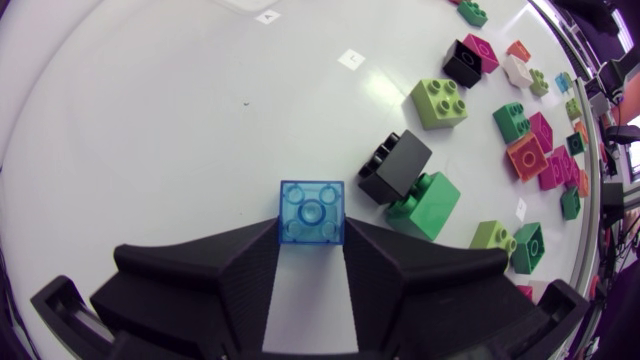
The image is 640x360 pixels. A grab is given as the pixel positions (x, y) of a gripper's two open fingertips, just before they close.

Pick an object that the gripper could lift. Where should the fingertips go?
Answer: [[434, 51], [480, 85]]

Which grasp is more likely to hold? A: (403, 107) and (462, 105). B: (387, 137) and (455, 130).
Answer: A

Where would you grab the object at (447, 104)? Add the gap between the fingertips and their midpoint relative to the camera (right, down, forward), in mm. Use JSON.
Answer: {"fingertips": [[421, 69], [456, 151]], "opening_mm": 71, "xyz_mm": [95, -41, 145]}

